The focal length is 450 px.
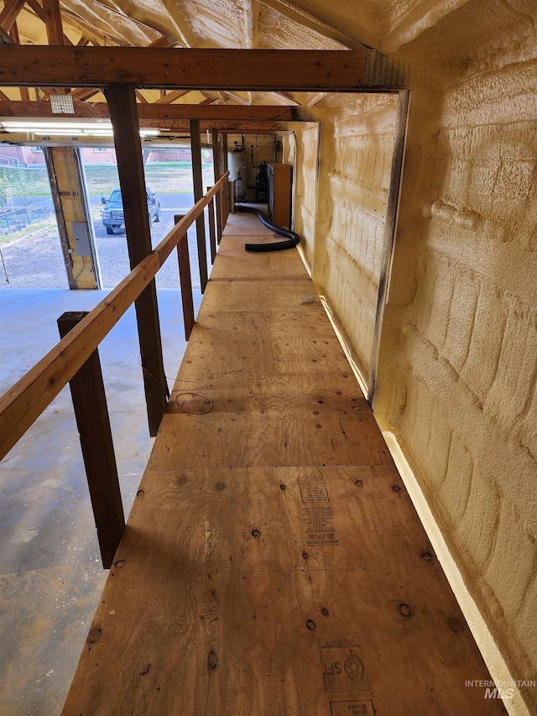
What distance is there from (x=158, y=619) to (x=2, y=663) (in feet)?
10.4

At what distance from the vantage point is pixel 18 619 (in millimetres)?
3750

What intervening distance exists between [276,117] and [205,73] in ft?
10.1

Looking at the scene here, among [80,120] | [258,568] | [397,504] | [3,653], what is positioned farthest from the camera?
[80,120]

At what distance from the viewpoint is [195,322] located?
11.6 feet

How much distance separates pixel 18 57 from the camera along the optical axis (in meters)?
1.83

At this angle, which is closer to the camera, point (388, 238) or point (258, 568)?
point (258, 568)

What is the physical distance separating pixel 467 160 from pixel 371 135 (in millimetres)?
1632

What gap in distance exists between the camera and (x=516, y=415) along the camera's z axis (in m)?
1.31

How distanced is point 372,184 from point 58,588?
169 inches

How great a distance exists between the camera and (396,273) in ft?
7.16

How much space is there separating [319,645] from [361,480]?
721 millimetres

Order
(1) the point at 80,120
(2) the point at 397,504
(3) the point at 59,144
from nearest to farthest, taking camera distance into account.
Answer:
(2) the point at 397,504
(1) the point at 80,120
(3) the point at 59,144

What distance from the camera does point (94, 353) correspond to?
4.28 ft

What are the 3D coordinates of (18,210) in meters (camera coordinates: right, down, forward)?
(-8.99, -5.32, 16.16)

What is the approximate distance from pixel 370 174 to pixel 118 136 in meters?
1.75

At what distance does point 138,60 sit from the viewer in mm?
1857

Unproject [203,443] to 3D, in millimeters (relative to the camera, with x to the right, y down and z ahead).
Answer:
(-298, 392, 2057)

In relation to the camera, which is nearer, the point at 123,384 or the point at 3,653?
the point at 3,653

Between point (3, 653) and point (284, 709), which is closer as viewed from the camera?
point (284, 709)

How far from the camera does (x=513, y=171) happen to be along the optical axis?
132cm

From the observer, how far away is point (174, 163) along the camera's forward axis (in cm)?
3162

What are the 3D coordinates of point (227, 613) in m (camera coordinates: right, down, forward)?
(-0.12, 0.75, 1.32)
